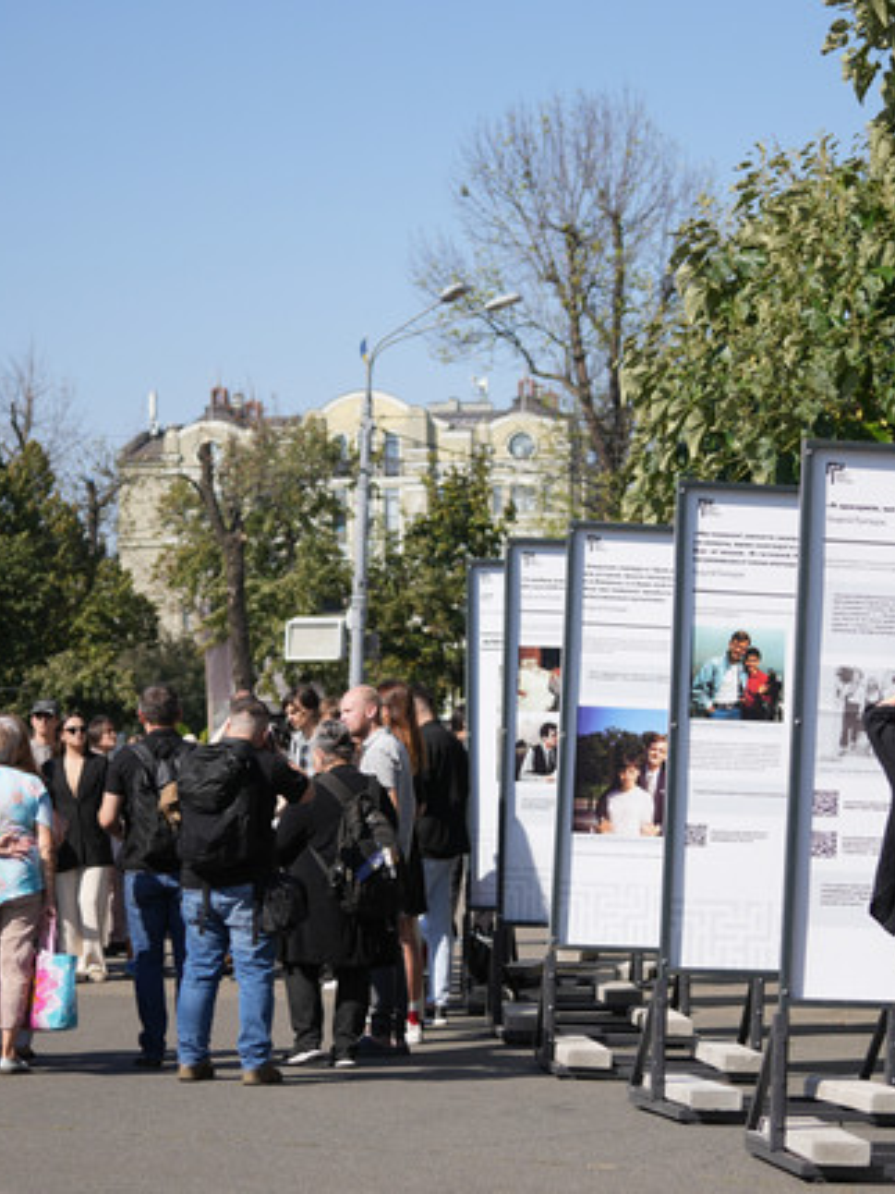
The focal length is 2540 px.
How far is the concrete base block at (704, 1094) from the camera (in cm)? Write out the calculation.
Opposite edges: (664, 1086), (744, 1105)
True size ≈ 36.9 cm
Size in the image = √((744 − 664)² + (1105 − 1086)²) = 82 px
Distance = focal length × true size / size in the image = 2540 × 36.9 / 82 = 1143.0 cm
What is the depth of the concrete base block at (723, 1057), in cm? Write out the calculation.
Opposite edges: (694, 1049), (761, 1069)
True size ≈ 34.2 cm
Size in the image = √((761 − 694)² + (1069 − 1049)²) = 70 px
Distance = focal length × true size / size in the image = 2540 × 34.2 / 70 = 1241.0 cm
